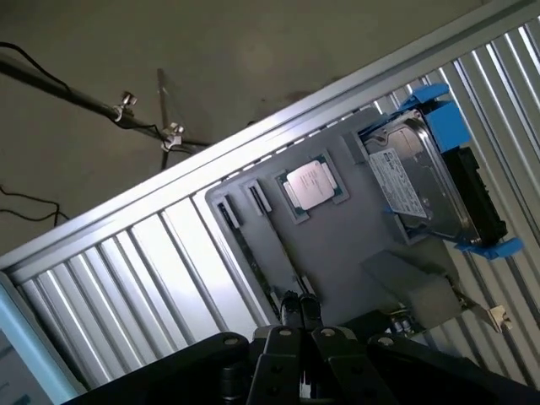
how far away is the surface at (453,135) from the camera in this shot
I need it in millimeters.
Approx. 201 millimeters
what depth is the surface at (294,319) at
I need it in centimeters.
Approx. 12.7 centimeters
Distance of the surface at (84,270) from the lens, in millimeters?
Approx. 363 millimeters
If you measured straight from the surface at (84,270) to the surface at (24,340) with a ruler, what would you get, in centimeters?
Approx. 8.3 centimeters
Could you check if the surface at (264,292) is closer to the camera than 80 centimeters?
Yes
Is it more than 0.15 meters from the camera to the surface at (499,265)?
Yes
